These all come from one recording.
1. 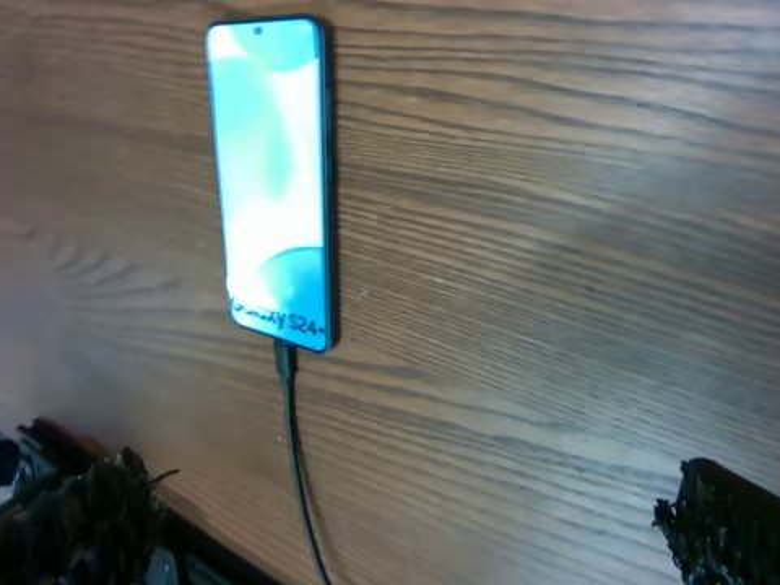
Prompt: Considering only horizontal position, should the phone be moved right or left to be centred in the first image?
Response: right

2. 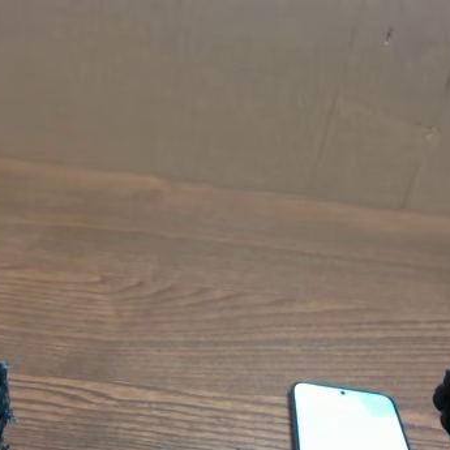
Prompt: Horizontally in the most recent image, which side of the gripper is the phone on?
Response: right

